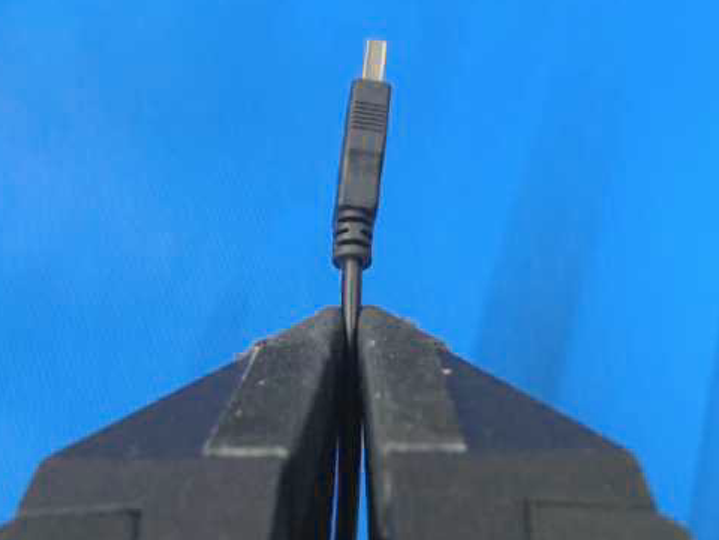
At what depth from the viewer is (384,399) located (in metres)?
0.100

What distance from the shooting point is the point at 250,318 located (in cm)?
22.9

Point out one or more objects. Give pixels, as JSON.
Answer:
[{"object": "wire", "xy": [351, 296]}]

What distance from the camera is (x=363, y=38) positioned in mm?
262

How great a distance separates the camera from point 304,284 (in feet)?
0.765

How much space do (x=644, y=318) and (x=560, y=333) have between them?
0.021m

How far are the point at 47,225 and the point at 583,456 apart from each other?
183 millimetres

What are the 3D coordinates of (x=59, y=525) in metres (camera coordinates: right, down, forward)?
(-0.022, 0.019, 0.071)

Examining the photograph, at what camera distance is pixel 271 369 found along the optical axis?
11.5cm

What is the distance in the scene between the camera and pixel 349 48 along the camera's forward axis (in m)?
0.261

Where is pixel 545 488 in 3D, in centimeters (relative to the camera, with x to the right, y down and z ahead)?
(1.5, 1.7, 7.6)

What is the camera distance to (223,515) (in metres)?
0.072

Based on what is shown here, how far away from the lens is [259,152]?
24.7cm

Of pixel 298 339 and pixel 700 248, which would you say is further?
pixel 700 248

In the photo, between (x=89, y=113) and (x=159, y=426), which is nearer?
(x=159, y=426)

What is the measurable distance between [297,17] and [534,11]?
6.5 cm

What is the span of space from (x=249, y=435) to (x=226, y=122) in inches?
6.78

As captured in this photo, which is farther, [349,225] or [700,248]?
[700,248]
